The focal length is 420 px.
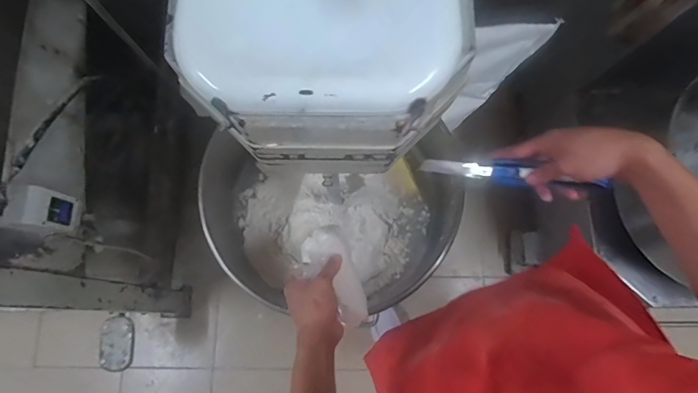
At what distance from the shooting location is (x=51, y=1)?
2.823 ft

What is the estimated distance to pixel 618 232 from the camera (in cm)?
96.5

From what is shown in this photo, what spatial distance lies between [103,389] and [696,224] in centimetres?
186.3

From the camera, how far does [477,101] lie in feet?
3.402

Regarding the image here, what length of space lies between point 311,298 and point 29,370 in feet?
4.956

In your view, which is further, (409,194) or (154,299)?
(154,299)

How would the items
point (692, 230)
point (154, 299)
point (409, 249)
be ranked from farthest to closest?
point (154, 299), point (409, 249), point (692, 230)

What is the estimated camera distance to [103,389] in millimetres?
1586

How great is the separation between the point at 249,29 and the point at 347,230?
57.3 cm

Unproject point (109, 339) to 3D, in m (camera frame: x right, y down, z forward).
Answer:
(-0.664, 0.395, 1.168)

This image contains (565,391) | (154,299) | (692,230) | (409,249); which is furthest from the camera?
(154,299)

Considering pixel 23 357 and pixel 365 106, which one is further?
pixel 23 357

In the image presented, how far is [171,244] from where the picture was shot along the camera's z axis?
1356 mm

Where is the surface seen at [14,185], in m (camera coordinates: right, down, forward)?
(-0.576, -0.020, 0.725)

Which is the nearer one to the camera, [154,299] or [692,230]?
[692,230]

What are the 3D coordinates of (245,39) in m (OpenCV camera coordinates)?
(-0.096, -0.145, 0.391)

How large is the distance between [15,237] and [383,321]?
38.09 inches

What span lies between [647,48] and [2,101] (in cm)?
125.2

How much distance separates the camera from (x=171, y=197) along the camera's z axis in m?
1.370

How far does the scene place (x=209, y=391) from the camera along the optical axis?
1.411 metres

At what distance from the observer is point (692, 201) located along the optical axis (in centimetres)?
40.3

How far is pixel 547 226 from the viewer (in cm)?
125.8

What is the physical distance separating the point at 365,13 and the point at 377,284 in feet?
2.019
